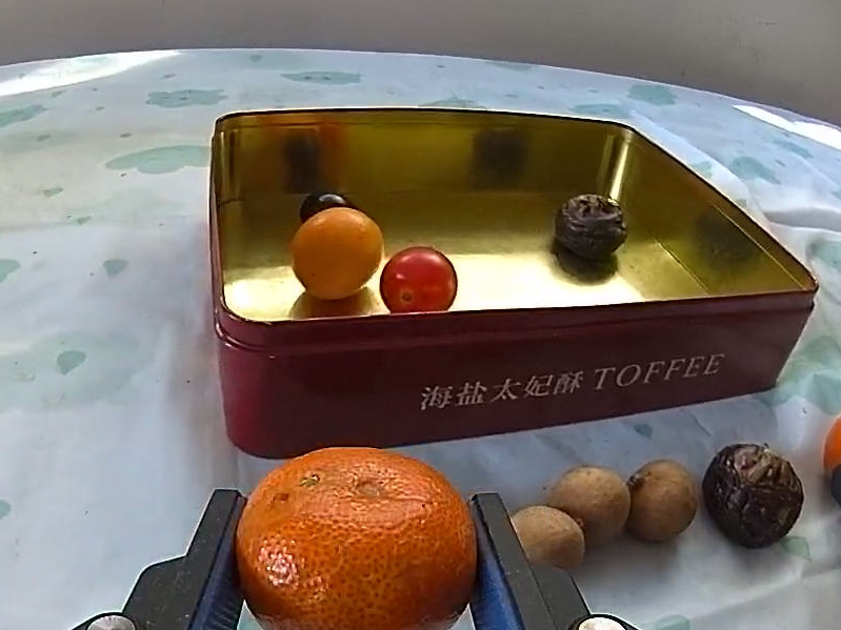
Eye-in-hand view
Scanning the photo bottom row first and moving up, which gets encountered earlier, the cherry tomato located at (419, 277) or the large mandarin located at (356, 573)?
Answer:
The large mandarin.
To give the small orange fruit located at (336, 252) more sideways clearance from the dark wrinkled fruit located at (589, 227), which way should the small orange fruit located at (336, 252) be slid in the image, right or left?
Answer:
Left.
